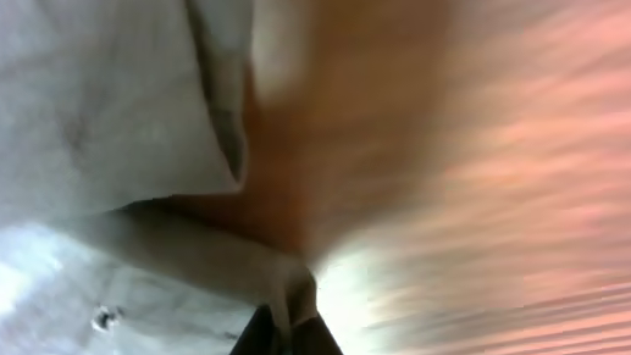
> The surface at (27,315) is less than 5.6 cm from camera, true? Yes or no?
no
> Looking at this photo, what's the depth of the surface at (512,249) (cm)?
10 cm
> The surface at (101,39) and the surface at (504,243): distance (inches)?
4 in
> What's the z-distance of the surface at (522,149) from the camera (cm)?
9 cm
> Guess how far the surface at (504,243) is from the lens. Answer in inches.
4 in
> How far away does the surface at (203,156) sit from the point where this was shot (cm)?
8 cm
